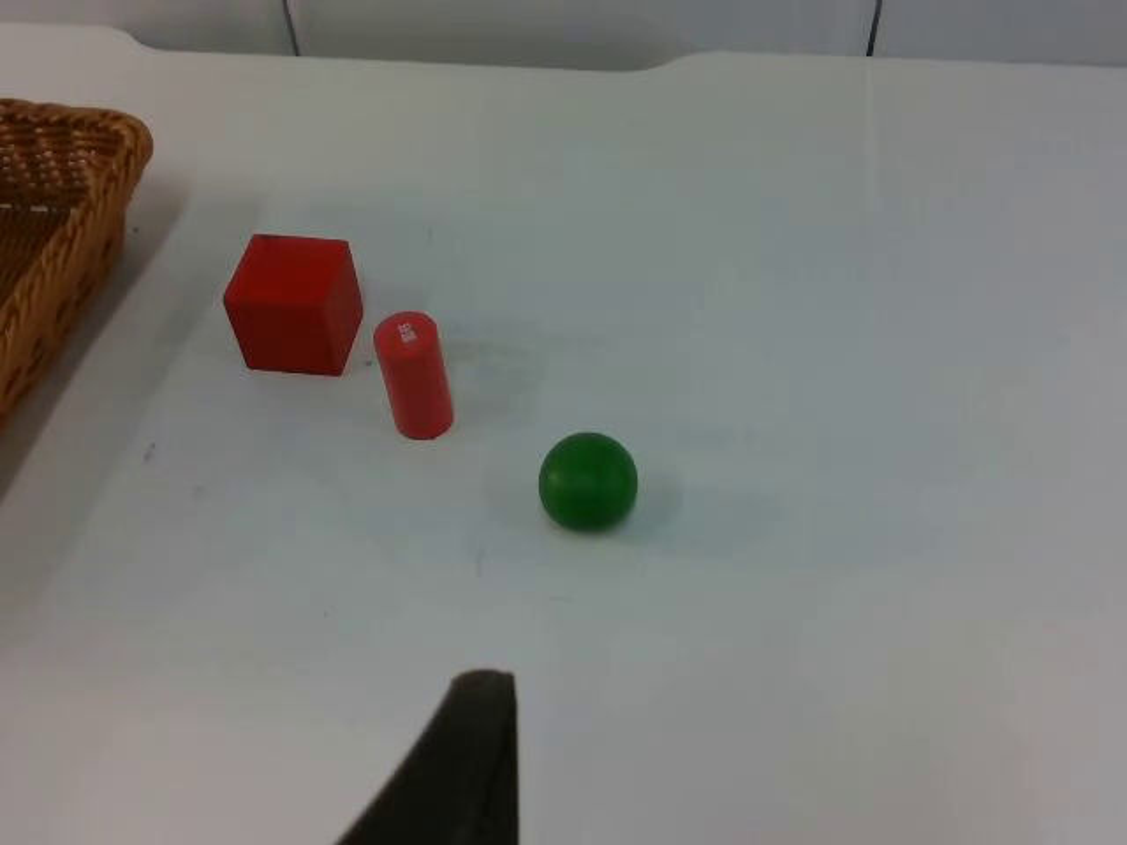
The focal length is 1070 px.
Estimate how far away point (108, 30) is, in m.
0.766
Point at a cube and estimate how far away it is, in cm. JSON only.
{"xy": [293, 301], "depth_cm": 49.9}
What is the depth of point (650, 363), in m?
0.529
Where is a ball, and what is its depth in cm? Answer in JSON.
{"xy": [587, 483], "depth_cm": 44.4}
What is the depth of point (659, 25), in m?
0.714
